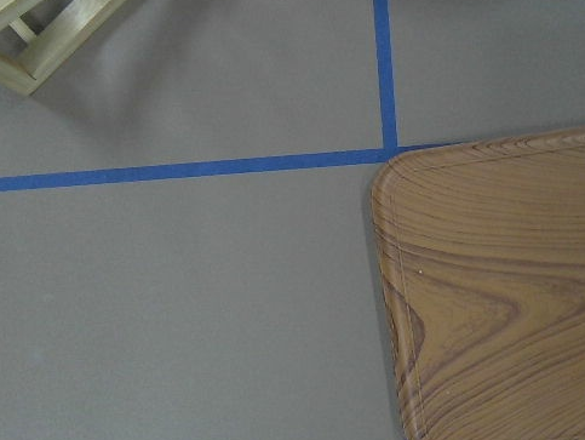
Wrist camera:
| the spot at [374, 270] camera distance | 15.6 inches |
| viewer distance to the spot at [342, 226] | 15.6 inches |
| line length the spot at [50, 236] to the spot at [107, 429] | 5.7 inches |
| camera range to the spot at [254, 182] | 15.8 inches |
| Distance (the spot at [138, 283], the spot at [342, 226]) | 6.0 inches |
